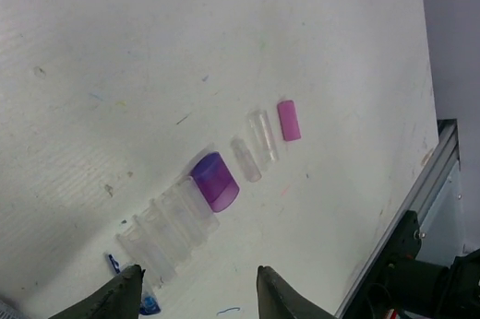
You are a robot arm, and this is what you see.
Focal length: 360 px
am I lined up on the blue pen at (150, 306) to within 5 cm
No.
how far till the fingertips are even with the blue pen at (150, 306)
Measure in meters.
0.022
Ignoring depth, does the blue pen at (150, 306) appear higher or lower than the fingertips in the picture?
Lower.
